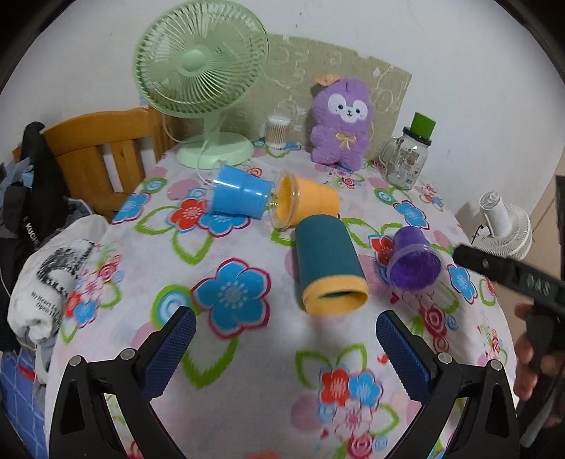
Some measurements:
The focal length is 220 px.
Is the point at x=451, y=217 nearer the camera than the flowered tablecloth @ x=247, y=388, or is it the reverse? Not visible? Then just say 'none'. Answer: The flowered tablecloth @ x=247, y=388.
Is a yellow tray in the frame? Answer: No.
